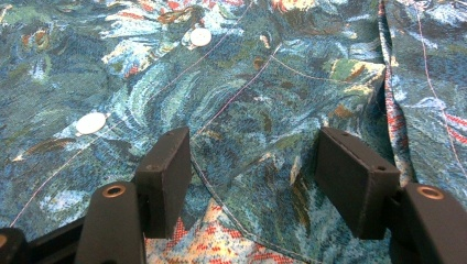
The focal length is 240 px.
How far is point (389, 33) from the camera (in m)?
0.137
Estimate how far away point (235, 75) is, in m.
0.125
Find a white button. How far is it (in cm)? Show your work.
Position in the image: (89, 123)
Opposite edges: (76, 124), (104, 121)
Span in the image = √((104 - 76)² + (124 - 121)²) = 28 px
Real span ≈ 1.4 cm
Distance from the camera = focal length · real span / span in the image = 240 · 1.4 / 28 = 12.0 cm
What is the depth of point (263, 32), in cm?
15.0
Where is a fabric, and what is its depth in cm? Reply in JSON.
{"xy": [347, 65], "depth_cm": 11.8}
